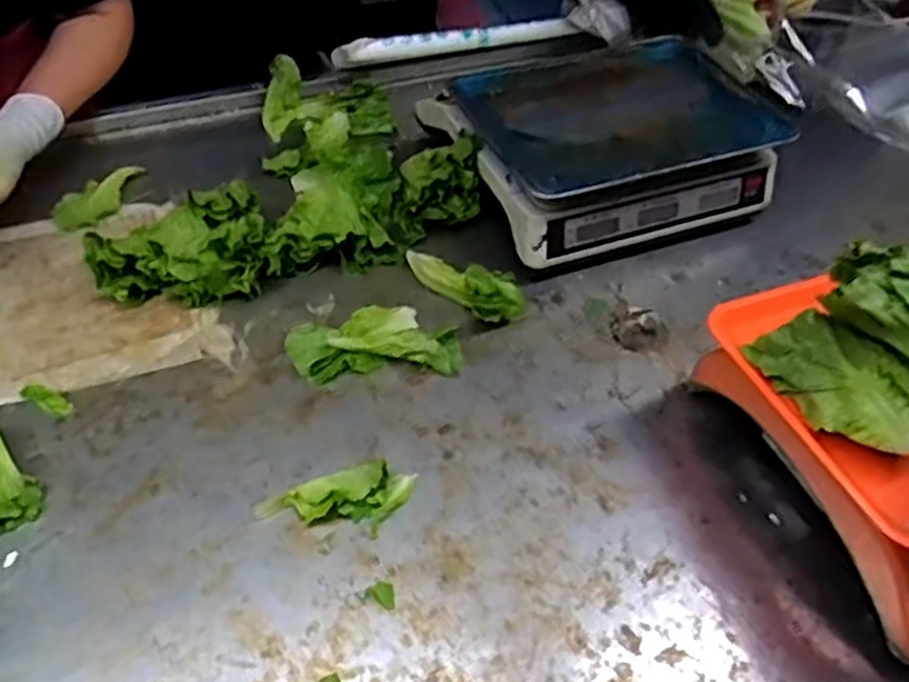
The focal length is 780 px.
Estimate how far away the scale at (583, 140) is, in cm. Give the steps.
Opposite edges: (416, 102), (797, 138)
Real size ≈ 45.2 cm
Apparent size = √((797 − 416)² + (138 − 102)²) = 383 px
Distance from the camera = focal length × real size ÷ apparent size = 780 × 45.2 ÷ 383 = 92.1 cm
